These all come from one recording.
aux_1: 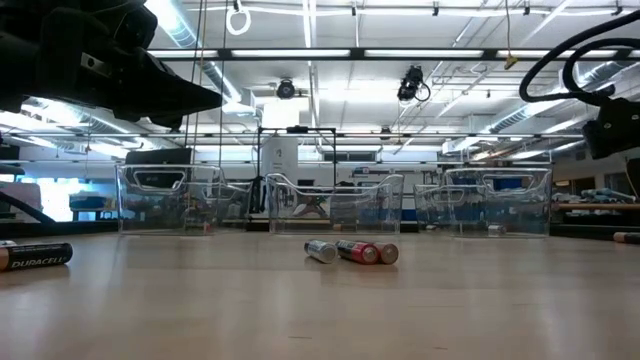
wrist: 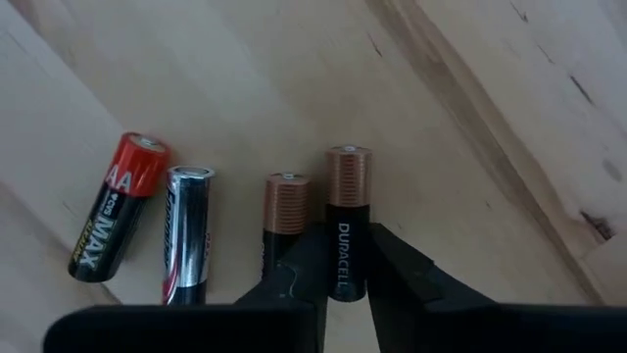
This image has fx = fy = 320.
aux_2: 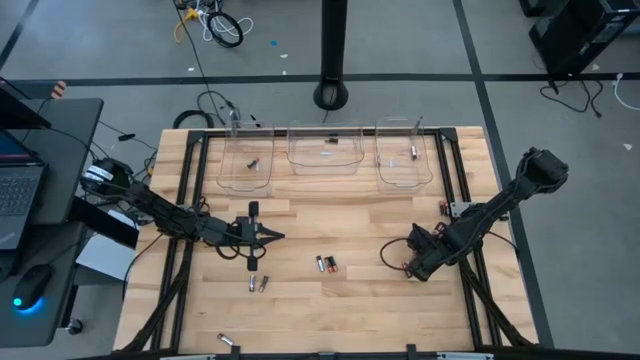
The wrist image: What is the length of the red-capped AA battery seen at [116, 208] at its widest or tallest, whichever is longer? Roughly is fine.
Somewhere around 2 inches.
